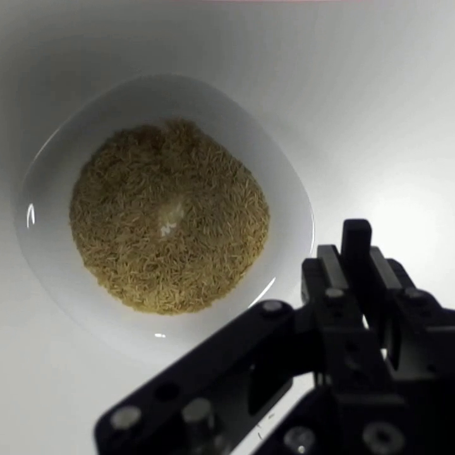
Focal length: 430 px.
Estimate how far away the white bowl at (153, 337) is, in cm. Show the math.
True size ≈ 21.6 cm
Edges: (42, 283), (278, 148)
Size in the image = sqrt((278 - 42)^2 + (283 - 148)^2) = 272 px
Distance from the camera = focal length * true size / size in the image = 430 * 21.6 / 272 = 34.1 cm
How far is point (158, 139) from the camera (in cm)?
34.7
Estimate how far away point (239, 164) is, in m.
0.348
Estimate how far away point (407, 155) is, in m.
0.370
